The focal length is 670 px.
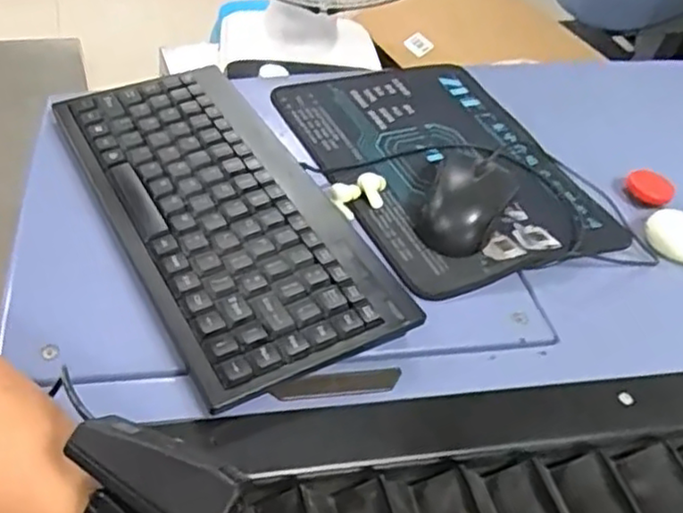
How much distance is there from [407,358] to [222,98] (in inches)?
9.93

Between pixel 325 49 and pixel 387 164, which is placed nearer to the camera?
pixel 387 164

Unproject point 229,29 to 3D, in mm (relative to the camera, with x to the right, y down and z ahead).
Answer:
(-193, -388, 1123)

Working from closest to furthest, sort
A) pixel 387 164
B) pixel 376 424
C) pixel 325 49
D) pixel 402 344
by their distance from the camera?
1. pixel 376 424
2. pixel 402 344
3. pixel 387 164
4. pixel 325 49

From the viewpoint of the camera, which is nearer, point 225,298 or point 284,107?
point 225,298

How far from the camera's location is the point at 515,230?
53.8 cm

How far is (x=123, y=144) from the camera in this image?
0.48m

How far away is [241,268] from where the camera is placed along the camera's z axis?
425 millimetres

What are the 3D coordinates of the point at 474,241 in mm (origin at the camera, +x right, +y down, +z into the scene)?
(92, -11, 508)

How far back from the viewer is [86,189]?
0.46 meters

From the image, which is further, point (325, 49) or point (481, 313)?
point (325, 49)

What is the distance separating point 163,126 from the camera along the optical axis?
19.69 inches

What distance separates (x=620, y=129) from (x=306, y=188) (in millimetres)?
359

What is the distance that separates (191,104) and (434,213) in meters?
0.21

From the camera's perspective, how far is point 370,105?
24.33 inches

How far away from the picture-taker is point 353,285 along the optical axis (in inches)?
17.06

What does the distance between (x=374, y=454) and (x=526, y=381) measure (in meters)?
0.12

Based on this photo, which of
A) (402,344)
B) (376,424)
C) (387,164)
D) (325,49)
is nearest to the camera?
(376,424)

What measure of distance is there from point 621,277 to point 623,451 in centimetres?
14.3

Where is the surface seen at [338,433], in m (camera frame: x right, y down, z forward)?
(-0.004, 0.100, 0.391)

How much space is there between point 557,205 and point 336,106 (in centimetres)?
20.0

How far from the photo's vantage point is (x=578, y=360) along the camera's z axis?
47.2 centimetres

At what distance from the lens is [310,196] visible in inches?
18.92
